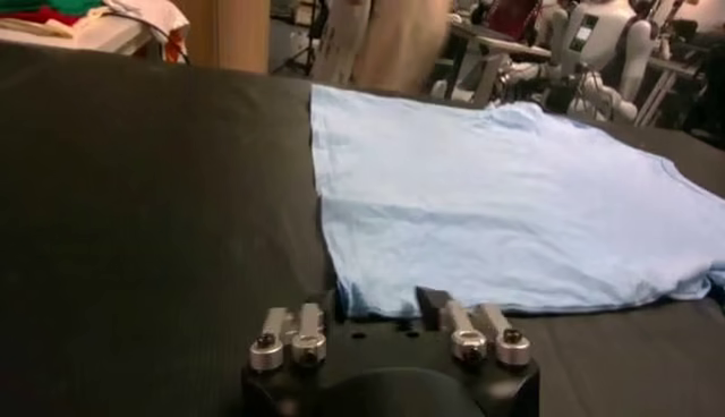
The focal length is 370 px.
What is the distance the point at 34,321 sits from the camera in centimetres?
20.8

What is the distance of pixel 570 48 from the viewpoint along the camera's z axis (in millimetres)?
2210

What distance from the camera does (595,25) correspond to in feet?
6.88

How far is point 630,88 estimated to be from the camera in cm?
207.7

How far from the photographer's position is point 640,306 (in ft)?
1.03

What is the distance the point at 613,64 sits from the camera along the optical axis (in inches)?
84.46

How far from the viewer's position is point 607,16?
2063 millimetres

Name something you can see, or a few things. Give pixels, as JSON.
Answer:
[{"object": "T-shirt", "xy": [487, 193]}]
